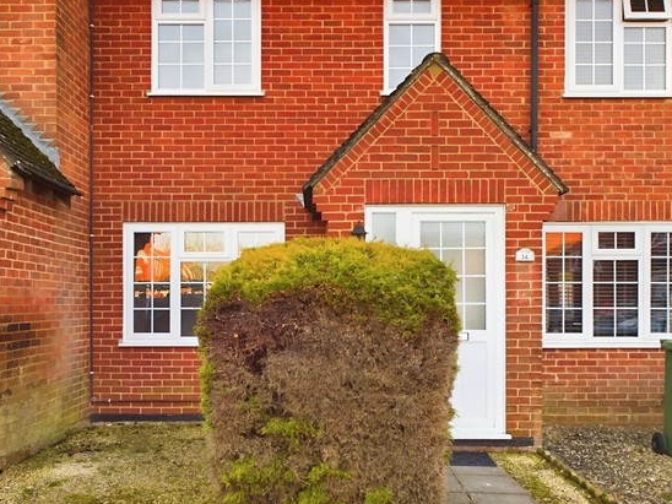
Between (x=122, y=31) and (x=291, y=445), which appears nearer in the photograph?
(x=291, y=445)

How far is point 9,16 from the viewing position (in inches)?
315

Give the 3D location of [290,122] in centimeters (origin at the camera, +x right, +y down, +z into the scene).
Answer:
(-63, -175, 885)

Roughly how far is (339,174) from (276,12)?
3081 millimetres

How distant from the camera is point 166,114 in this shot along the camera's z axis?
29.0 ft

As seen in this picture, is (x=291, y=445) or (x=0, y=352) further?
(x=0, y=352)

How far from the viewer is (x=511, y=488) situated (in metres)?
5.73

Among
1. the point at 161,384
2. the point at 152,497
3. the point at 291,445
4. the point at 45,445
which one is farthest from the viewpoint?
the point at 161,384

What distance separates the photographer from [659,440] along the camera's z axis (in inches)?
279

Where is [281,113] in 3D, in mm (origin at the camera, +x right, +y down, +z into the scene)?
(-748, -1861, 8850)

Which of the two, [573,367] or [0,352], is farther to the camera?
[573,367]

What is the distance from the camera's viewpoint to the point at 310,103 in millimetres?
8876

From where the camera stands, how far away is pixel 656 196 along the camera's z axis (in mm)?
8774

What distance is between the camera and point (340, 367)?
4.03 meters

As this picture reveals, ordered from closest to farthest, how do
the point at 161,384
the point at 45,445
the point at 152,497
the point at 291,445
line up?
1. the point at 291,445
2. the point at 152,497
3. the point at 45,445
4. the point at 161,384

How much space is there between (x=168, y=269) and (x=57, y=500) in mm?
3981

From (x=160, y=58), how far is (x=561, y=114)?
5525mm

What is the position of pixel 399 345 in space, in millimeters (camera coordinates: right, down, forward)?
(400, 601, 4088)

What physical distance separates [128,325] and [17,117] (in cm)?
295

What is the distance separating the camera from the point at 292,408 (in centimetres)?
400

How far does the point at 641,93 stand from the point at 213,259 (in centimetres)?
617

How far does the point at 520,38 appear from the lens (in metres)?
9.02

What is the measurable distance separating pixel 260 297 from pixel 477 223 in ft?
12.8
